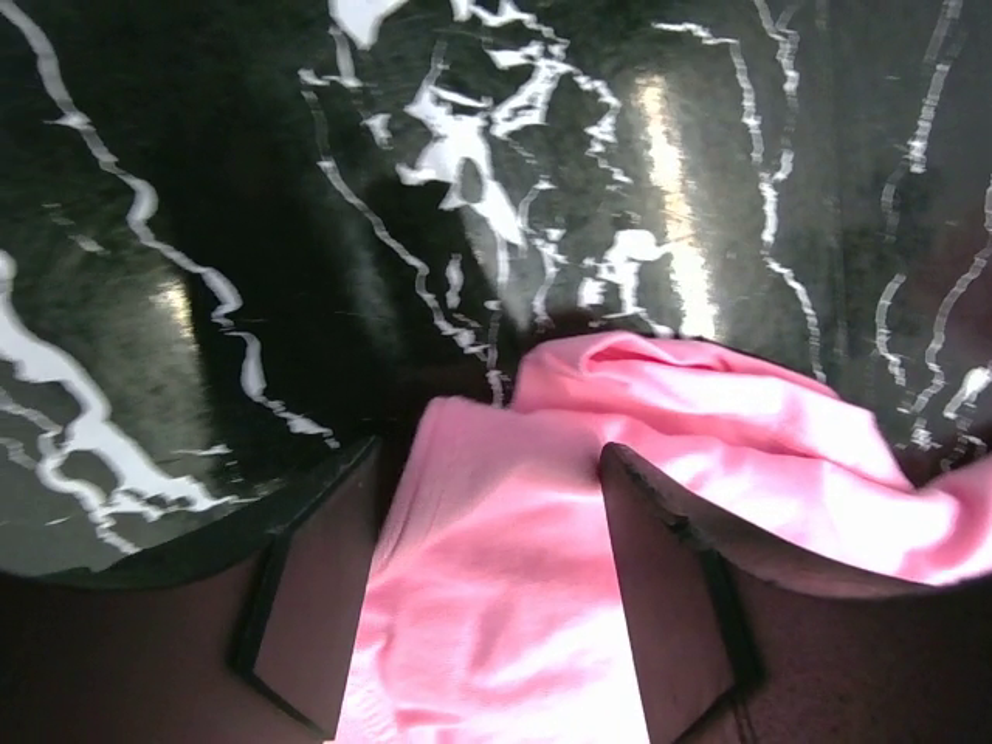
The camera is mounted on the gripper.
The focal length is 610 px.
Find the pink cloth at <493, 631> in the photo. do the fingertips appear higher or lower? Higher.
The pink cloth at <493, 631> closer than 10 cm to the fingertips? Yes.
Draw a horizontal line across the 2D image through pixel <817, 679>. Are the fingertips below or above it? Above.
